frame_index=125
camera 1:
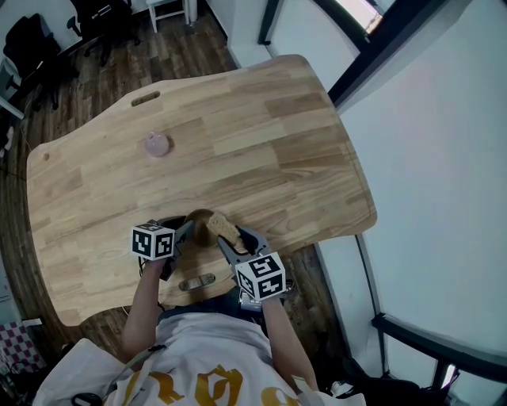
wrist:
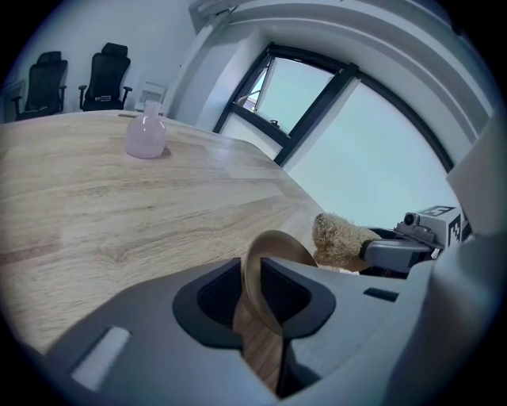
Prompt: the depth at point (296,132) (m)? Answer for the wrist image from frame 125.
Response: 0.830

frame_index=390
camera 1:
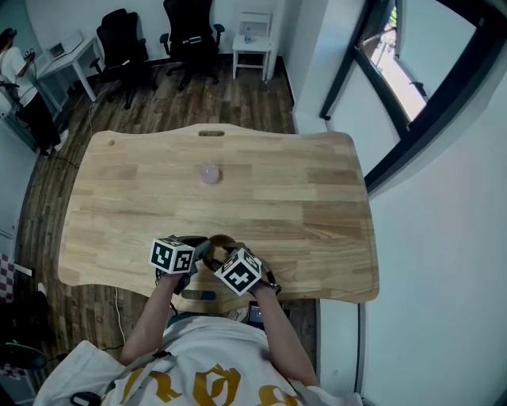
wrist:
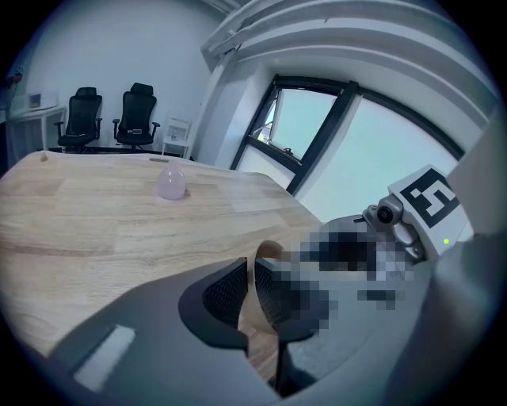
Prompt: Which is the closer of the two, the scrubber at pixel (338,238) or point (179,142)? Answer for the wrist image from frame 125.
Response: scrubber at pixel (338,238)

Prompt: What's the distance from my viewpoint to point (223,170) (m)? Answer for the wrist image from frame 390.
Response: 0.581

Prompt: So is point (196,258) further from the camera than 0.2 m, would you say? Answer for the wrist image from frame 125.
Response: No.

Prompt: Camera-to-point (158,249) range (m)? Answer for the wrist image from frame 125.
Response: 0.099

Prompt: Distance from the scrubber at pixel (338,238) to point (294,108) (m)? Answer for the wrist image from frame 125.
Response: 1.358

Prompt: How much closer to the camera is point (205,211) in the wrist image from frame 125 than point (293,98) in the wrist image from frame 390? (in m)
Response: 0.930

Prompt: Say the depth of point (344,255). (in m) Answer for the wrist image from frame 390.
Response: 0.127

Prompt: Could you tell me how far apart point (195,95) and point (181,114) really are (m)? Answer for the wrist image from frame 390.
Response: 0.393

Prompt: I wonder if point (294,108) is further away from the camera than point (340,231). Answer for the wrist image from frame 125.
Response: Yes.

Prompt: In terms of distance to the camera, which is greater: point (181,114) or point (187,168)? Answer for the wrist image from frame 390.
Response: point (181,114)

